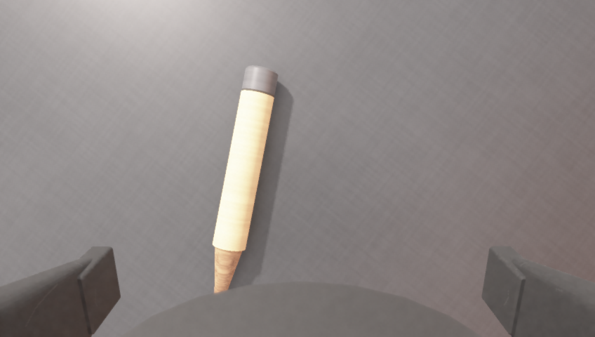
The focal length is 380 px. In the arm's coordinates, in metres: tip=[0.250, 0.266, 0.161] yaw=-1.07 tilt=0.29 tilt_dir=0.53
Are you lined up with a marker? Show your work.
Marker: pixel (243, 171)
Where the gripper would land: (301, 225)
Error right in the image ~ -0.026 m
Error up in the image ~ 0.027 m
Image right, in the arm's axes = (cos(yaw), sin(yaw)) = (cos(-1.07), sin(-1.07)) = (0.480, -0.877)
Image up, in the arm's axes = (-sin(yaw), cos(yaw)) = (0.877, 0.480)
Move = error right * image right + error up * image up = -0.026 * (0.480, -0.877) + 0.027 * (0.877, 0.480) = (0.011, 0.036) m
New position = tip + move = (0.250, 0.266) + (0.011, 0.036) = (0.261, 0.302) m
Distance to move = sqrt(0.011**2 + 0.036**2) = 0.038 m
Lined up (within 0.02 m)? 0.038 >= 0.02, so no
